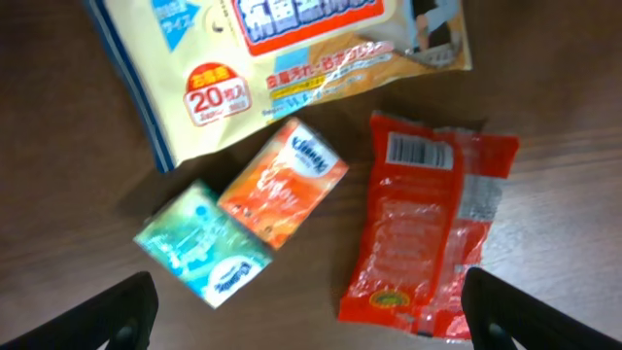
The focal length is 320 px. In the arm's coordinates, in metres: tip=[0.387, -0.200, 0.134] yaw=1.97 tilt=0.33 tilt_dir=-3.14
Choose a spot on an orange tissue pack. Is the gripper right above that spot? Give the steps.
Orange tissue pack: at (283, 183)
Spot straight below the gripper: (287, 199)
Offset right in the image ≈ -0.003 m
Offset up in the image ≈ 0.011 m
Image right, in the arm's axes = (cos(yaw), sin(yaw)) = (cos(1.97), sin(1.97)) = (-0.389, 0.921)
Image up, in the arm's axes = (-sin(yaw), cos(yaw)) = (-0.921, -0.389)
Move = offset right × image right + offset up × image up = -0.003 × (-0.389, 0.921) + 0.011 × (-0.921, -0.389) = (-0.009, -0.007) m
Target = tip + move = (0.387, -0.200) + (-0.009, -0.007) = (0.378, -0.207) m
Length of the move = √((-0.009)² + (-0.007)²) = 0.011 m
Lined up (within 0.02 m)? 0.011 < 0.02, so yes
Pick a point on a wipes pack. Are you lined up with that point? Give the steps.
Wipes pack: at (293, 68)
Spot straight below the gripper: (287, 199)
Offset right in the image ≈ 0.002 m
Offset up in the image ≈ 0.083 m
Image right, in the arm's axes = (cos(yaw), sin(yaw)) = (cos(1.97), sin(1.97)) = (-0.389, 0.921)
Image up, in the arm's axes = (-sin(yaw), cos(yaw)) = (-0.921, -0.389)
Move = offset right × image right + offset up × image up = 0.002 × (-0.389, 0.921) + 0.083 × (-0.921, -0.389) = (-0.077, -0.030) m
Target = tip + move = (0.387, -0.200) + (-0.077, -0.030) = (0.310, -0.230) m
Length of the move = √((-0.077)² + (-0.030)²) = 0.083 m
Lined up (within 0.02 m)? 0.083 ≥ 0.02, so no
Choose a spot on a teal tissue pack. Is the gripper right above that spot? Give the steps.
Teal tissue pack: at (205, 255)
Spot straight below the gripper: (287, 199)
Offset right in the image ≈ -0.054 m
Offset up in the image ≈ -0.036 m
Image right, in the arm's axes = (cos(yaw), sin(yaw)) = (cos(1.97), sin(1.97)) = (-0.389, 0.921)
Image up, in the arm's axes = (-sin(yaw), cos(yaw)) = (-0.921, -0.389)
Move = offset right × image right + offset up × image up = -0.054 × (-0.389, 0.921) + (-0.036) × (-0.921, -0.389) = (0.054, -0.036) m
Target = tip + move = (0.387, -0.200) + (0.054, -0.036) = (0.441, -0.236) m
Length of the move = √(0.054² + (-0.036)²) = 0.065 m
Lined up (within 0.02 m)? 0.065 ≥ 0.02, so no
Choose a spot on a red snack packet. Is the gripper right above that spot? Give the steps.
Red snack packet: at (428, 228)
Spot straight below the gripper: (287, 199)
Offset right in the image ≈ 0.095 m
Offset up in the image ≈ -0.021 m
Image right, in the arm's axes = (cos(yaw), sin(yaw)) = (cos(1.97), sin(1.97)) = (-0.389, 0.921)
Image up, in the arm's axes = (-sin(yaw), cos(yaw)) = (-0.921, -0.389)
Move = offset right × image right + offset up × image up = 0.095 × (-0.389, 0.921) + (-0.021) × (-0.921, -0.389) = (-0.018, 0.096) m
Target = tip + move = (0.387, -0.200) + (-0.018, 0.096) = (0.369, -0.104) m
Length of the move = √((-0.018)² + 0.096²) = 0.098 m
Lined up (within 0.02 m)? 0.098 ≥ 0.02, so no
